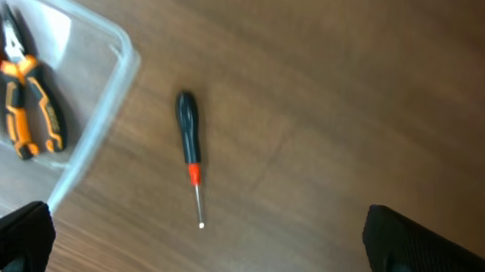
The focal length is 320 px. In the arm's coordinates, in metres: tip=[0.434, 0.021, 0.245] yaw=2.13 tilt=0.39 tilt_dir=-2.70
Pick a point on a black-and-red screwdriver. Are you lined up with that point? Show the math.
Black-and-red screwdriver: pixel (187, 106)
Going straight down, the gripper lands at: (199, 124)
Gap right in the image ≈ -0.012 m
Gap up in the image ≈ 0.020 m
Image right, in the arm's axes = (cos(yaw), sin(yaw)) = (cos(2.13), sin(2.13)) = (-0.531, 0.848)
Image up, in the arm's axes = (-sin(yaw), cos(yaw)) = (-0.848, -0.531)
Move = gap right × image right + gap up × image up = -0.012 × (-0.531, 0.848) + 0.020 × (-0.848, -0.531) = (-0.011, -0.021) m
Target = tip + move = (0.434, 0.021) + (-0.011, -0.021) = (0.423, 0.000) m
Length of the move = √((-0.011)² + (-0.021)²) = 0.024 m
Lined up (within 0.02 m)? 0.024 ≥ 0.02, so no
